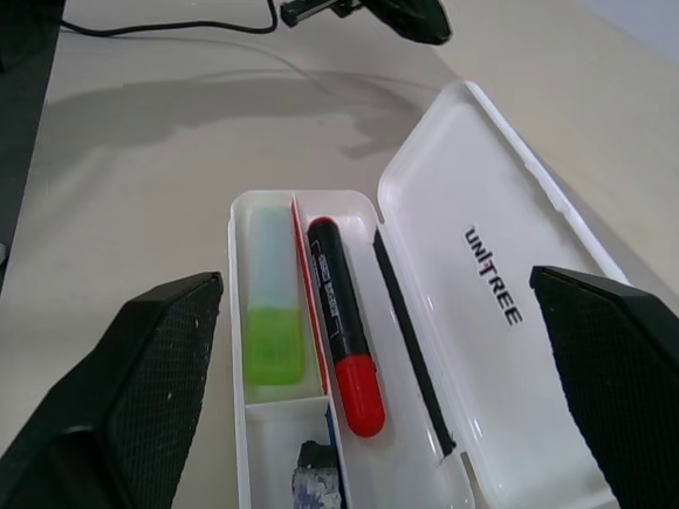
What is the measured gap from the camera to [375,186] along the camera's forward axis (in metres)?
0.332

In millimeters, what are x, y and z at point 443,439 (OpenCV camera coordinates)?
(47, 83, 206)

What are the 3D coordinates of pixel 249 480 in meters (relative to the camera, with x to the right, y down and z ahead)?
(-0.036, 0.090, 0.181)

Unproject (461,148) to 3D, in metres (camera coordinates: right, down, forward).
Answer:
(0.060, -0.052, 0.225)

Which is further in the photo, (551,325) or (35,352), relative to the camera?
(35,352)

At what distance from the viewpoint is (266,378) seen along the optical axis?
0.205 metres

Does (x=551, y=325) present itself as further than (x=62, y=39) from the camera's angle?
No

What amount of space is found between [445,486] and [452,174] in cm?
14.4

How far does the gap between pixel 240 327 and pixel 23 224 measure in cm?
15.0

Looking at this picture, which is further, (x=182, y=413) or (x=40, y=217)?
(x=40, y=217)

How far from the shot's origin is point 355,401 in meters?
0.202

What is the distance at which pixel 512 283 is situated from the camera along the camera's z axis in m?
0.195

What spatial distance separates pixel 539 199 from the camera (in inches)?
7.28

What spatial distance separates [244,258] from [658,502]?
0.745ft

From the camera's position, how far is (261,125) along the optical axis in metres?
0.369

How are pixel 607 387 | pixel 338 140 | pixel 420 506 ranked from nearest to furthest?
1. pixel 607 387
2. pixel 420 506
3. pixel 338 140

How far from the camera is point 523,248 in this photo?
19.0 cm

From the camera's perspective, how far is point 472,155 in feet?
0.718

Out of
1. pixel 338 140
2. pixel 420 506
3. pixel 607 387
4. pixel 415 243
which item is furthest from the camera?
pixel 338 140

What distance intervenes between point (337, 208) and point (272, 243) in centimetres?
5.6

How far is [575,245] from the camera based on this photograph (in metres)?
0.169

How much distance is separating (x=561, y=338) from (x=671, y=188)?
39.8 centimetres

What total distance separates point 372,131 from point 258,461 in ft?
0.917
